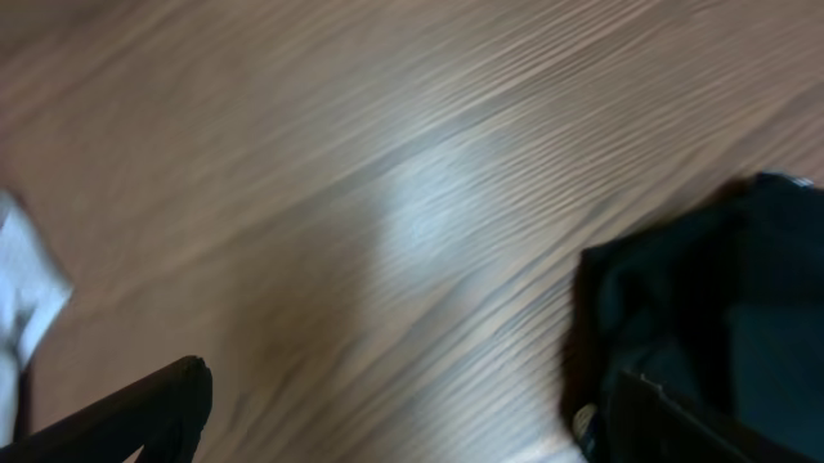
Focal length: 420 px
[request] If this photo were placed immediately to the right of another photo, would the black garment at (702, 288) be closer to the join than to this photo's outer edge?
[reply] No
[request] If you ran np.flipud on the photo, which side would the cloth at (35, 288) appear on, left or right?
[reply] Left
